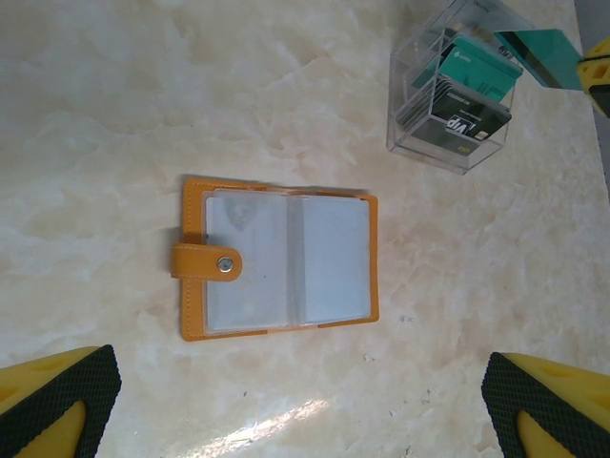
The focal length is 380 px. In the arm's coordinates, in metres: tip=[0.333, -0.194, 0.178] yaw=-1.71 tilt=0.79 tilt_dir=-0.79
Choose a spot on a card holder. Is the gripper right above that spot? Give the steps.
Card holder: pixel (281, 260)
Going straight down, the gripper lands at: (165, 319)
Gap right in the picture ≈ 0.074 m
Gap up in the picture ≈ 0.040 m
Picture right, in the arm's axes = (cos(yaw), sin(yaw)) = (cos(-1.71), sin(-1.71)) = (-0.139, -0.990)
Picture up, in the arm's axes = (-sin(yaw), cos(yaw)) = (0.990, -0.139)
Move = gap right × picture right + gap up × picture up = 0.074 × (-0.139, -0.990) + 0.040 × (0.990, -0.139) = (0.029, -0.079) m
Goal = tip + move = (0.333, -0.194) + (0.029, -0.079) = (0.362, -0.273) m
Length of the move = √(0.029² + (-0.079)²) = 0.084 m
Lined up (within 0.02 m)? 0.084 ≥ 0.02, so no
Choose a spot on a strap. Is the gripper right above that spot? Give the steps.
Strap: pixel (205, 261)
Going straight down, the gripper lands at: (165, 319)
Gap right in the picture ≈ 0.018 m
Gap up in the picture ≈ 0.036 m
Picture right, in the arm's axes = (cos(yaw), sin(yaw)) = (cos(-1.71), sin(-1.71)) = (-0.139, -0.990)
Picture up, in the arm's axes = (-sin(yaw), cos(yaw)) = (0.990, -0.139)
Move = gap right × picture right + gap up × picture up = 0.018 × (-0.139, -0.990) + 0.036 × (0.990, -0.139) = (0.033, -0.023) m
Goal = tip + move = (0.333, -0.194) + (0.033, -0.023) = (0.366, -0.217) m
Length of the move = √(0.033² + (-0.023)²) = 0.040 m
Lined up (within 0.02 m)? 0.040 ≥ 0.02, so no
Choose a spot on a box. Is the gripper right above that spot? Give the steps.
Box: pixel (449, 153)
Going straight down, the gripper lands at: (165, 319)
Gap right in the picture ≈ 0.256 m
Gap up in the picture ≈ 0.151 m
Picture right, in the arm's axes = (cos(yaw), sin(yaw)) = (cos(-1.71), sin(-1.71)) = (-0.139, -0.990)
Picture up, in the arm's axes = (-sin(yaw), cos(yaw)) = (0.990, -0.139)
Move = gap right × picture right + gap up × picture up = 0.256 × (-0.139, -0.990) + 0.151 × (0.990, -0.139) = (0.114, -0.274) m
Goal = tip + move = (0.333, -0.194) + (0.114, -0.274) = (0.447, -0.468) m
Length of the move = √(0.114² + (-0.274)²) = 0.297 m
Lined up (within 0.02 m)? 0.297 ≥ 0.02, so no
